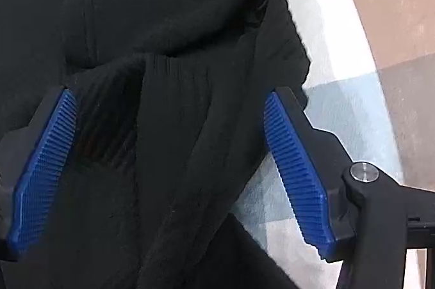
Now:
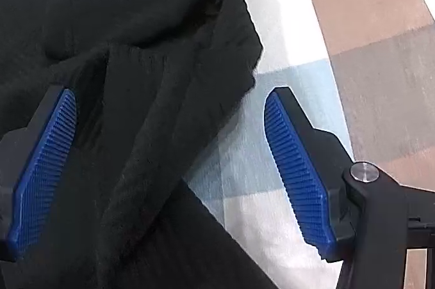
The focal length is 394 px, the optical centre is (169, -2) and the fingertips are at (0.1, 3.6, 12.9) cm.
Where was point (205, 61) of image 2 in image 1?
[254, 79]
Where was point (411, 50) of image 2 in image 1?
out of view
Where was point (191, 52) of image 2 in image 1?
[238, 68]
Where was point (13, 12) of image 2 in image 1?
[26, 11]
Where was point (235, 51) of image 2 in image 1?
[281, 65]
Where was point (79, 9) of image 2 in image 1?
[102, 11]
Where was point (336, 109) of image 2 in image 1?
[384, 124]
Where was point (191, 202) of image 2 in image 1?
[235, 228]
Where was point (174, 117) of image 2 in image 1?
[227, 142]
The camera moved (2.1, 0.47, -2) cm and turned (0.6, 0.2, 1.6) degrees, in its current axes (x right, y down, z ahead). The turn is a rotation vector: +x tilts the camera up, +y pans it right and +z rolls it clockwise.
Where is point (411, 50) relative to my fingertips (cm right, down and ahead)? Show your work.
Match in image 1: out of view, so can't triangulate
Depth: about 18.7 cm
Right of the camera: about 13.4 cm
Down from the camera: about 2.9 cm
Offset = (right, down, depth) - fingertips = (13.4, 2.9, 18.7) - (0.1, 3.6, 12.9) = (13.3, -0.7, 5.8) cm
If I closed now, would that point be between the fingertips? no
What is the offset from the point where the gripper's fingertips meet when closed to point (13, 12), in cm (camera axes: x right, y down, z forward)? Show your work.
Match in image 1: (26, 11)
Lens distortion: too large to triangulate
Depth: about 34.5 cm
Right of the camera: about -14.5 cm
Down from the camera: about 1.3 cm
Offset = (right, down, depth) - fingertips = (-14.5, 1.3, 34.5) - (0.1, 3.6, 12.9) = (-14.6, -2.3, 21.6) cm
If I closed now, would that point be between the fingertips? no
